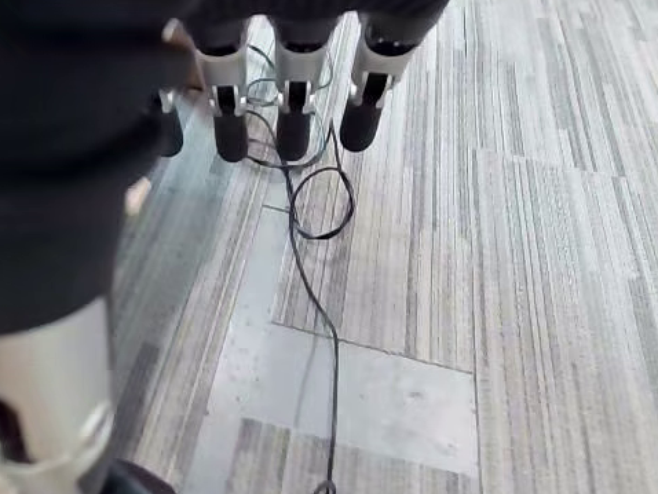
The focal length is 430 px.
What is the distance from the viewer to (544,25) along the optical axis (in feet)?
3.843

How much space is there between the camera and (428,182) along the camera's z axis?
34.57 inches

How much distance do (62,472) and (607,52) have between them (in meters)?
1.411

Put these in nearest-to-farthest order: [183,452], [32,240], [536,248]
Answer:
1. [32,240]
2. [183,452]
3. [536,248]

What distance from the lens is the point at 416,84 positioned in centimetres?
100.0

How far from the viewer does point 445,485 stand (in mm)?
626

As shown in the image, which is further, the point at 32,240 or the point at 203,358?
the point at 203,358

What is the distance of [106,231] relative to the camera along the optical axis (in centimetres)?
6.6

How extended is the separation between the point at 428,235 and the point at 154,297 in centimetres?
49.9

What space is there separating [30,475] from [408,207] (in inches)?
31.45

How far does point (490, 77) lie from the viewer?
104.6 centimetres

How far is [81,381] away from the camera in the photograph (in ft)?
0.253

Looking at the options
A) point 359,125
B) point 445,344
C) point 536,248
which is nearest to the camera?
point 359,125

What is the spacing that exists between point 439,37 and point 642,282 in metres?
0.692

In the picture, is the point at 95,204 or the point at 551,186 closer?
the point at 95,204

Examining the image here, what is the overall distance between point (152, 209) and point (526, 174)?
0.747 meters

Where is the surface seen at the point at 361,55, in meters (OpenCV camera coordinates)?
(0.010, -0.061, 0.138)

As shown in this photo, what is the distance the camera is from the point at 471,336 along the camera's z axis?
2.423ft

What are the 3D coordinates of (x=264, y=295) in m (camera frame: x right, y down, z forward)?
(-0.109, 0.082, 0.721)

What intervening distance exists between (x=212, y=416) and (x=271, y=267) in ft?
0.843

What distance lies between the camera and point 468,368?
0.713 m

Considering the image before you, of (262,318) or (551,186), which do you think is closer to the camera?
(262,318)

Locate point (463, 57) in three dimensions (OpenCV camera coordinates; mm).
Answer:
(317, -455, 1067)
